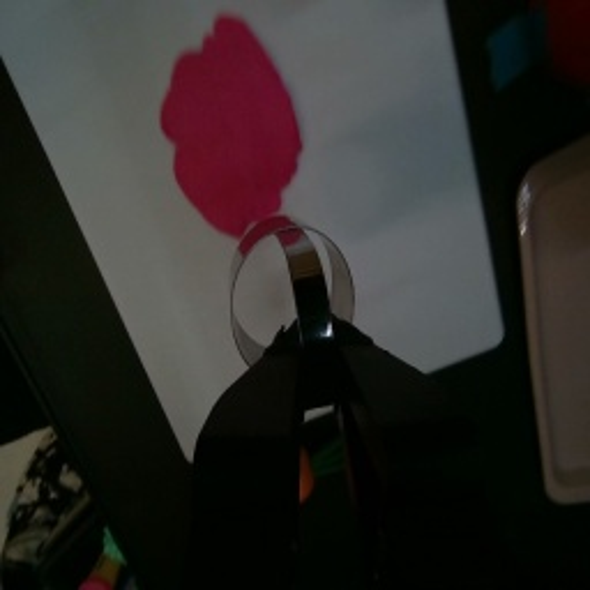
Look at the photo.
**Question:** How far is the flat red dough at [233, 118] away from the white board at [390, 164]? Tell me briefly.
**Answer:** Just about 0.107 meters.

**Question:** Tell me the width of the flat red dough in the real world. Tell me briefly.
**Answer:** Around 0.083 meters, I'd say.

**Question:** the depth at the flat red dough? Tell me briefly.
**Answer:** 0.239 meters, roughly.

